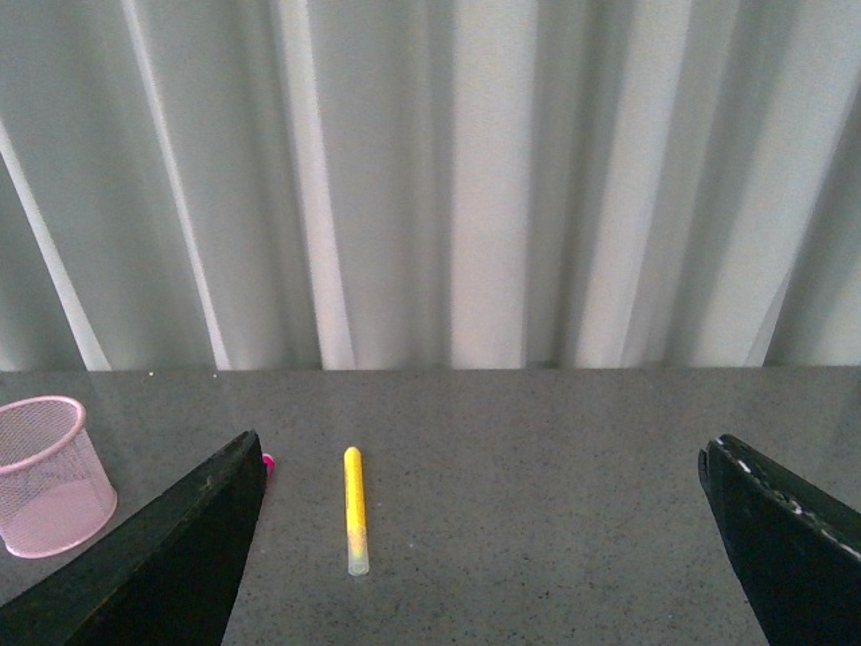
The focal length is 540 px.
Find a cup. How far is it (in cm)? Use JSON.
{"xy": [50, 474], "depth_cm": 38.9}
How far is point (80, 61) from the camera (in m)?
0.518
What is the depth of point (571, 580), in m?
0.399
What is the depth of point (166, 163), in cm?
53.9
